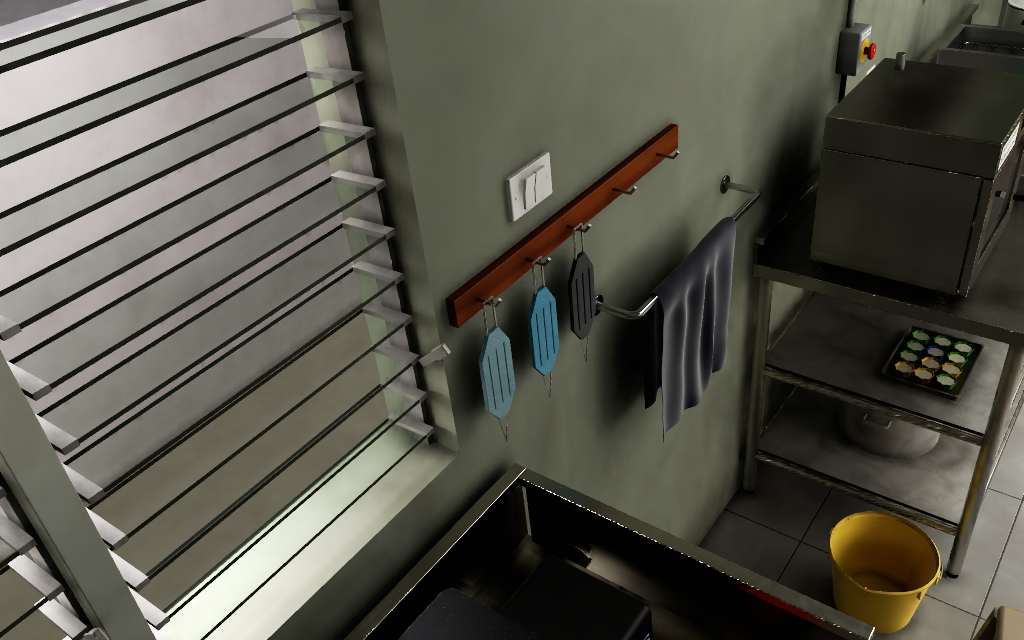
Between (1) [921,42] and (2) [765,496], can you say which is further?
(1) [921,42]

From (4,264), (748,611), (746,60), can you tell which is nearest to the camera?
(748,611)

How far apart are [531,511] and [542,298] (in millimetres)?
418

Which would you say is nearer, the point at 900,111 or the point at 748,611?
the point at 748,611

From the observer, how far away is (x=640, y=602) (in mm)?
1363

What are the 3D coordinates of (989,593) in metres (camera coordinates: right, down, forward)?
(1.335, 0.765, 2.489)

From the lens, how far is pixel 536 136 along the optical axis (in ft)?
4.60

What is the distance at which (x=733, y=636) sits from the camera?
57.34 inches

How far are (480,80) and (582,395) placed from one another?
752 mm

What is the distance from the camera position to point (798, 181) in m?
2.51

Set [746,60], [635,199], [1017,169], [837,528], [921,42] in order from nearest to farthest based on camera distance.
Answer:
[635,199] → [746,60] → [1017,169] → [837,528] → [921,42]

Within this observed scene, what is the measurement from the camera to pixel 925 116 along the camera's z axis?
204.3cm

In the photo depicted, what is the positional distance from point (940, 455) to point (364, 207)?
2.15 meters

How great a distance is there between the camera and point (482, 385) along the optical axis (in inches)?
55.54

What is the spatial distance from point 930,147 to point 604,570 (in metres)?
1.21

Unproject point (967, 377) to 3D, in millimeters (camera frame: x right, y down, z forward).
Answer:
(1242, 157, 2426)

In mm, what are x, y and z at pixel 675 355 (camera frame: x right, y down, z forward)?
(336, 73, 1829)

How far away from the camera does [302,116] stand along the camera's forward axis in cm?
344.1

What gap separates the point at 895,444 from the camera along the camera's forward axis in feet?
8.73

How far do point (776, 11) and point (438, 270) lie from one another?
1.21 meters

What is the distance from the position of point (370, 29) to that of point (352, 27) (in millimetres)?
32

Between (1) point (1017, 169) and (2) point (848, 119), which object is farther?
(1) point (1017, 169)

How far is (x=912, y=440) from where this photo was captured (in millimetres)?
2646
